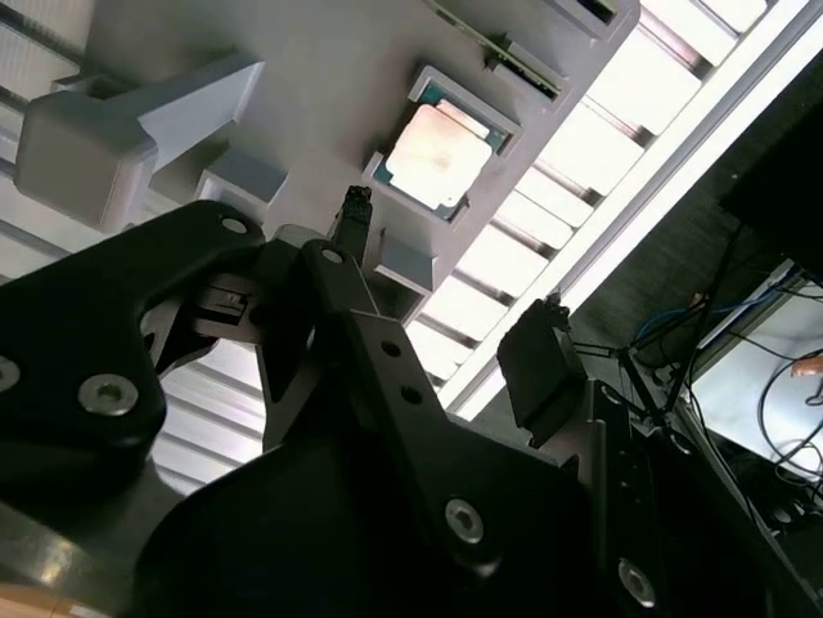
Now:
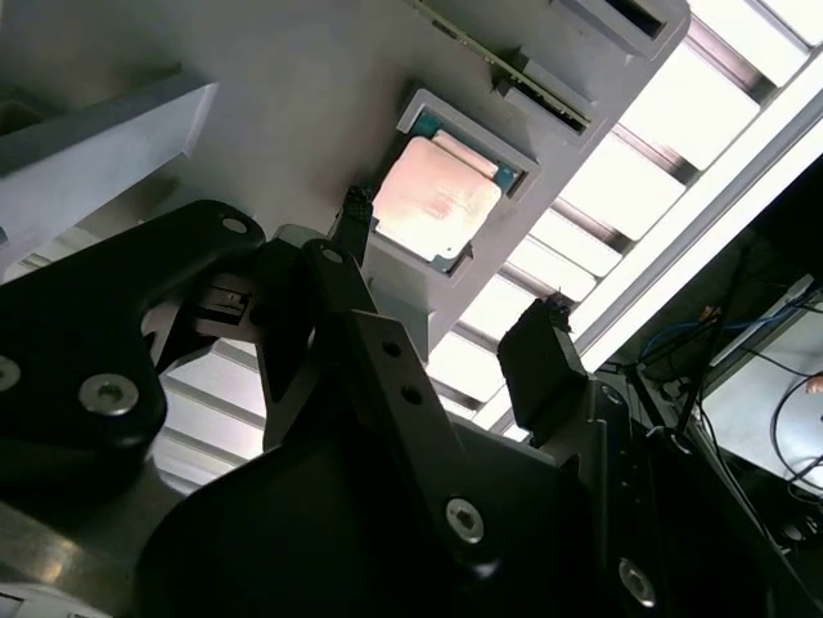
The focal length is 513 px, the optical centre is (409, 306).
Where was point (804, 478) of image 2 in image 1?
[791, 460]
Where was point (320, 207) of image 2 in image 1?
[343, 167]
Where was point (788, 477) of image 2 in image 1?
[775, 459]
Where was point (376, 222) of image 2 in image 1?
[390, 176]
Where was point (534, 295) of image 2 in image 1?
[521, 243]
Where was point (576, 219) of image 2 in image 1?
[555, 178]
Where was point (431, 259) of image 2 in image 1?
[435, 208]
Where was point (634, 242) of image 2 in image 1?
[604, 197]
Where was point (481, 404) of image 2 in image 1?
[477, 343]
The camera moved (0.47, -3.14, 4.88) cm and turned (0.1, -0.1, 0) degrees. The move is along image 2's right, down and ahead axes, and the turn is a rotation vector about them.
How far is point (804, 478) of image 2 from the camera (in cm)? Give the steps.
Match in image 1: (791, 460)
Lens distortion: small
With the camera's turn undone = (791, 460) rotated by (-0.1, 0.1, 0) degrees = (793, 461)
Shift in y = 461 − 478 = -17 px
Pixels from centre = 461 − 306 = 155 px
Depth = (focal length × move down − pixels from centre × move ahead) ÷ shift = (513 × (-3.14) − 155 × 4.88) ÷ (-17) = (-1610.82 − 756.4) ÷ (-17) = -2367.22 ÷ (-17) = 139.2 cm
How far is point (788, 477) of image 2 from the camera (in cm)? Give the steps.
Match in image 1: (775, 459)
Lens distortion: small
With the camera's turn undone = (775, 459) rotated by (-0.1, 0.1, 0) degrees = (777, 460)
Shift in y = 460 − 477 = -17 px
Pixels from centre = 460 − 306 = 154 px
Depth = (focal length × move down − pixels from centre × move ahead) ÷ shift = (513 × (-3.14) − 154 × 4.88) ÷ (-17) = (-1610.82 − 751.52) ÷ (-17) = -2362.34 ÷ (-17) = 139.0 cm
